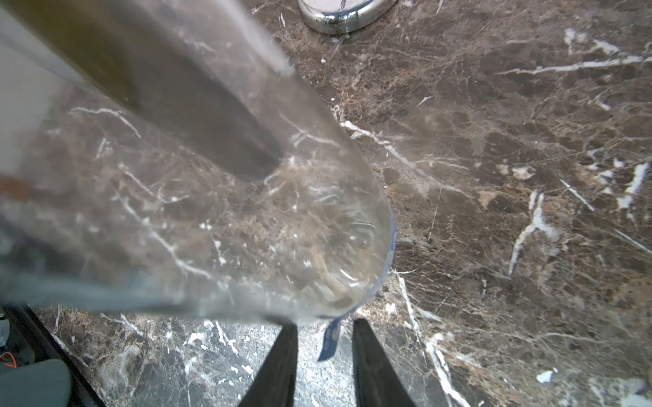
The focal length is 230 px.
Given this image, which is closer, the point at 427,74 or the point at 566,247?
the point at 566,247

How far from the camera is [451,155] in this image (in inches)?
8.62

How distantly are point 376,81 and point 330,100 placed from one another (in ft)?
0.180

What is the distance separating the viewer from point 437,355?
18.7 centimetres

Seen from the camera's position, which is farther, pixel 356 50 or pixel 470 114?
pixel 356 50

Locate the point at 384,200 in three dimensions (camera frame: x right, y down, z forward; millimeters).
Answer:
(59, -1, 227)

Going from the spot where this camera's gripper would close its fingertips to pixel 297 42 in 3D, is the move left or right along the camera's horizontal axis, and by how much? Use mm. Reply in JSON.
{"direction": "left", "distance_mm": 38}

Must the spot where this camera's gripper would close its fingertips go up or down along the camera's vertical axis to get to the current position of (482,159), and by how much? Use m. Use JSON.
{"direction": "up", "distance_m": 0.087}

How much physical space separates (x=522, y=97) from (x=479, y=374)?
8.97 inches

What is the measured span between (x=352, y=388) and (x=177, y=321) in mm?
208

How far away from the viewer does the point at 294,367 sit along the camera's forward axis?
0.084 metres

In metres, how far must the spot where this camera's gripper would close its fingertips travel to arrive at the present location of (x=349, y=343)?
0.134

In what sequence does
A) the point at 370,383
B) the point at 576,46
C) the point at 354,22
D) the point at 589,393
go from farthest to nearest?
1. the point at 354,22
2. the point at 576,46
3. the point at 589,393
4. the point at 370,383

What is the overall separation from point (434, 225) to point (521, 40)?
193 millimetres

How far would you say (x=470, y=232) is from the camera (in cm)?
20.0

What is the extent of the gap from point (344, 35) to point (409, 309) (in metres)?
0.303

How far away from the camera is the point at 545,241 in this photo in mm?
184

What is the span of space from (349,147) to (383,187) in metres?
0.057

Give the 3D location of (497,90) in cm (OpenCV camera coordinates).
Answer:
(16.7, -10.1, 22.0)

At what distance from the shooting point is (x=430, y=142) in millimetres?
228

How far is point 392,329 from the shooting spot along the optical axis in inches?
7.88

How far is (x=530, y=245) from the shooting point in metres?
0.186

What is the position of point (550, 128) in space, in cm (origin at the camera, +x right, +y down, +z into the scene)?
(19.9, -6.1, 20.1)

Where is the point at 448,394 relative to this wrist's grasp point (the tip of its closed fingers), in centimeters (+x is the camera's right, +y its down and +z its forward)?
(9.7, 9.1, 8.4)

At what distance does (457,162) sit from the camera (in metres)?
0.216

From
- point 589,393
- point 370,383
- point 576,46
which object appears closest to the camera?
point 370,383

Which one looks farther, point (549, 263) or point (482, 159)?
point (482, 159)
